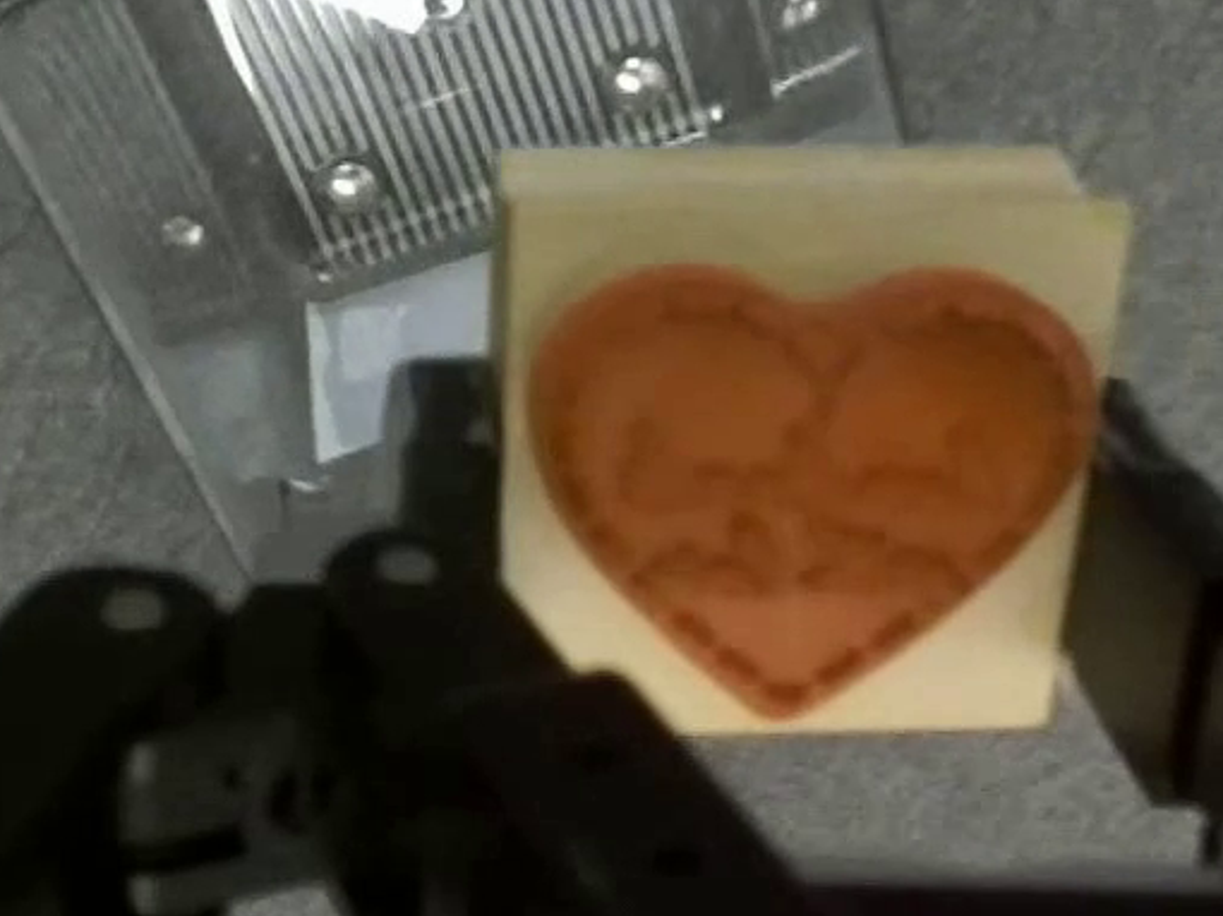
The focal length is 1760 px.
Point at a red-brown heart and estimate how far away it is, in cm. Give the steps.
Location: (809, 454)
Opposite edges: (603, 572), (1007, 283)
Size in the image = √((1007 - 603)² + (572 - 283)²) = 497 px
Real size ≈ 4.0 cm
Distance from the camera = focal length · real size / size in the image = 1760 · 4.0 / 497 = 14.2 cm
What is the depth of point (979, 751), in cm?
38.9
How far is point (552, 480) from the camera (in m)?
0.143
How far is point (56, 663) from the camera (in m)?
0.109
